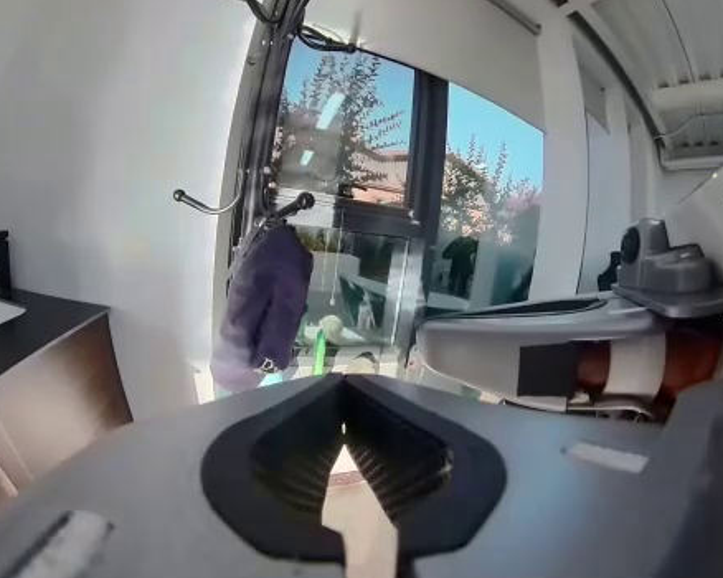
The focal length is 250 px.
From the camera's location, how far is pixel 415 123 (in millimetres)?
960

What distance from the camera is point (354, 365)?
3.163 feet

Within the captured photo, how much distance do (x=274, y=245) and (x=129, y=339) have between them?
62.6 centimetres

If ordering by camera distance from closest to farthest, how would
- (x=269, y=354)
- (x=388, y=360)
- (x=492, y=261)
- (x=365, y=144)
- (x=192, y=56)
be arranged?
(x=269, y=354) < (x=192, y=56) < (x=365, y=144) < (x=388, y=360) < (x=492, y=261)

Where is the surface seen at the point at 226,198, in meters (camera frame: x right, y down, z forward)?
(-0.337, -0.222, 0.544)

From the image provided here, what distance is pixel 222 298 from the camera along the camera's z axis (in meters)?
0.603

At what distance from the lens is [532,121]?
1.099 m

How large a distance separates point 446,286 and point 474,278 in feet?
0.634

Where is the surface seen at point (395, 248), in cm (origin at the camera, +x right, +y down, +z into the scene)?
(16.3, -19.1, 117.5)

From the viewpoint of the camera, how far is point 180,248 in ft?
1.732

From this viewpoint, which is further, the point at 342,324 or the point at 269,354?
the point at 342,324

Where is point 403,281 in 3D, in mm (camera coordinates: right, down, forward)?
(202, -34, 1194)

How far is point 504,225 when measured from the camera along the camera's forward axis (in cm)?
126.2

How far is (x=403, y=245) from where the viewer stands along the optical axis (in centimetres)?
115.7

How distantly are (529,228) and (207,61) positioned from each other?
1.694 m

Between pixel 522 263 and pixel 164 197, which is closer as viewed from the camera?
pixel 164 197

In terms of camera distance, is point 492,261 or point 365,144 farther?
point 492,261

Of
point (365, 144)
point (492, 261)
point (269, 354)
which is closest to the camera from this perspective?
point (269, 354)

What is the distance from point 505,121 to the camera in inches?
42.39

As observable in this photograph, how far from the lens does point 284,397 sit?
0.273 ft

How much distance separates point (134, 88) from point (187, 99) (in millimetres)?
166

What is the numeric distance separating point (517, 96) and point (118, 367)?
2.085 meters

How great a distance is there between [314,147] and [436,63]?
0.679m
